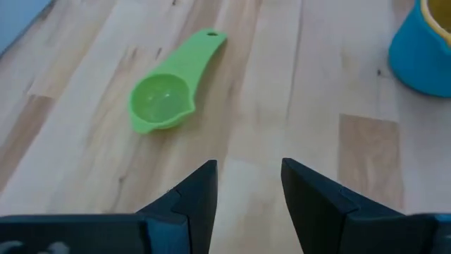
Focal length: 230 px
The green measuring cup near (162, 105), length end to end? 9.2 centimeters
